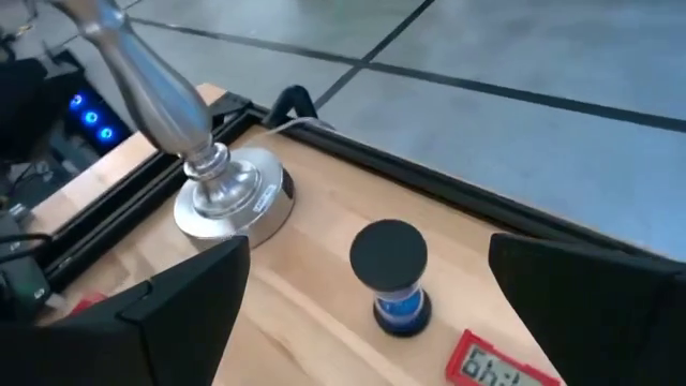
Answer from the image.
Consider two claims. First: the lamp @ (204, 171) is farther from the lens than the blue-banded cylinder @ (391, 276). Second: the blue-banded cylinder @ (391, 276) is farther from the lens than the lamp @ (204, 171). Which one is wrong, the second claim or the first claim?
the second claim
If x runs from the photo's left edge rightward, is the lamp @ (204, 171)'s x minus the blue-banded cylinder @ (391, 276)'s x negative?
yes
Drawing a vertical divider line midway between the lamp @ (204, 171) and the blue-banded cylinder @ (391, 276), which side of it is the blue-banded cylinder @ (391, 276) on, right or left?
right
